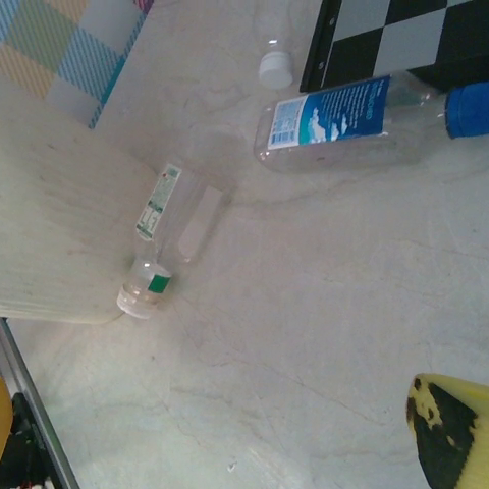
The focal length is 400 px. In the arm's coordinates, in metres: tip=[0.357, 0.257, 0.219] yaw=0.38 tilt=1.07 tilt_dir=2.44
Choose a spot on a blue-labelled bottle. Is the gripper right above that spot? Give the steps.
Blue-labelled bottle: at (376, 119)
Where the gripper would land: (434, 413)
Gap right in the picture ≈ 0.019 m (measured in the arm's xy plane; from this camera angle, the point appears left of the landing spot)
Gap up in the picture ≈ 0.170 m
Picture right, in the arm's axes = (cos(yaw), sin(yaw)) = (cos(0.38), sin(0.38)) = (0.929, 0.371)
Picture up, in the arm's axes = (-sin(yaw), cos(yaw)) = (-0.371, 0.929)
Move = gap right · picture right + gap up · picture up = 0.019 · (0.929, 0.371) + 0.170 · (-0.371, 0.929) = (-0.045, 0.165) m
Target = tip + move = (0.357, 0.257) + (-0.045, 0.165) = (0.312, 0.422) m
Length of the move = √((-0.045)² + 0.165²) = 0.171 m
Lined up (within 0.02 m)? 0.171 ≥ 0.02, so no
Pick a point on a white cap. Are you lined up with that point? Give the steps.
White cap: at (274, 73)
Where the gripper would land: (434, 413)
Gap right in the picture ≈ -0.057 m
Gap up in the picture ≈ 0.282 m
Picture right, in the arm's axes = (cos(yaw), sin(yaw)) = (cos(0.38), sin(0.38)) = (0.929, 0.371)
Picture up, in the arm's axes = (-sin(yaw), cos(yaw)) = (-0.371, 0.929)
Move = gap right · picture right + gap up · picture up = -0.057 · (0.929, 0.371) + 0.282 · (-0.371, 0.929) = (-0.158, 0.241) m
Target = tip + move = (0.357, 0.257) + (-0.158, 0.241) = (0.199, 0.498) m
Length of the move = √((-0.158)² + 0.241²) = 0.288 m
Lined up (within 0.02 m)? 0.288 ≥ 0.02, so no
